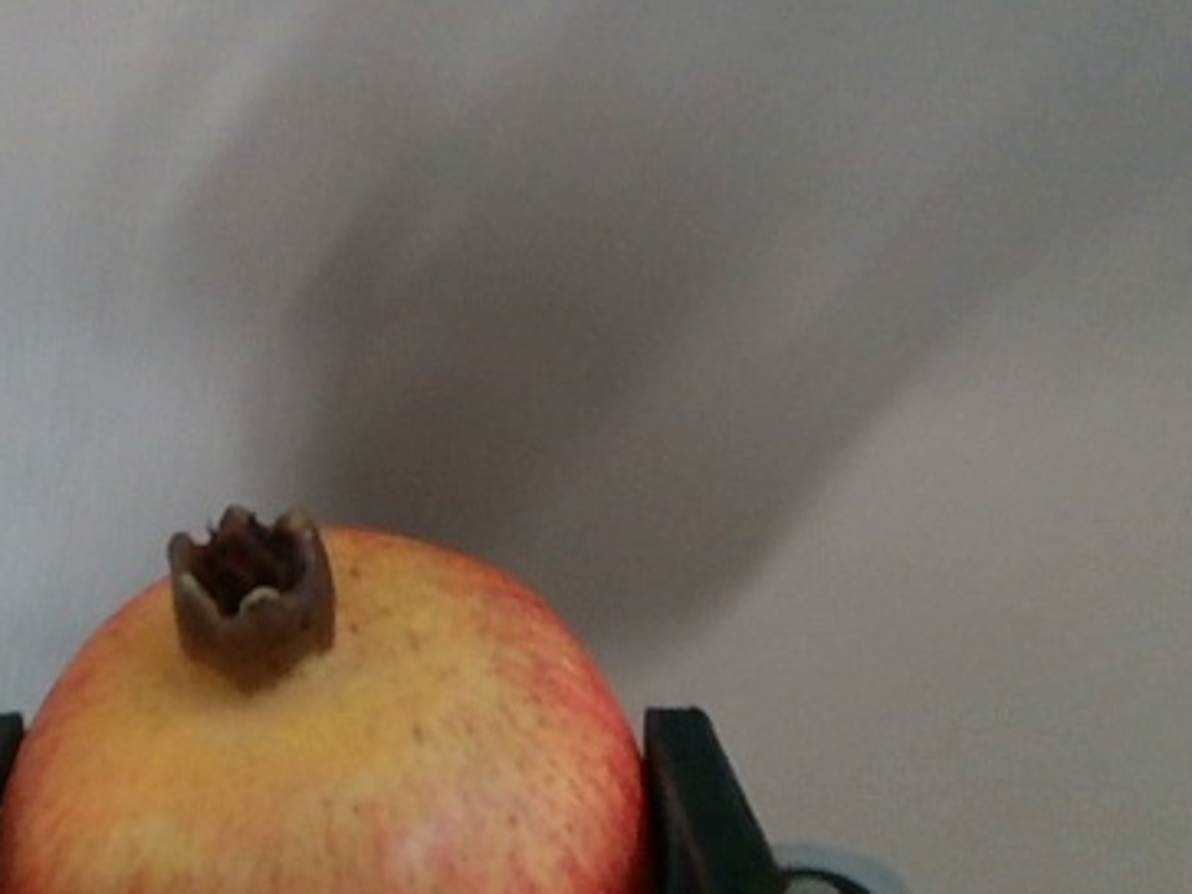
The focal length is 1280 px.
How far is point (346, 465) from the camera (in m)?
0.20
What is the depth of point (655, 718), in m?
0.15
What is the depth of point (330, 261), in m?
0.20
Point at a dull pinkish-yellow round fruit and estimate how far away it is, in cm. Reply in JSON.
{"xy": [326, 826], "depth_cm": 11.2}
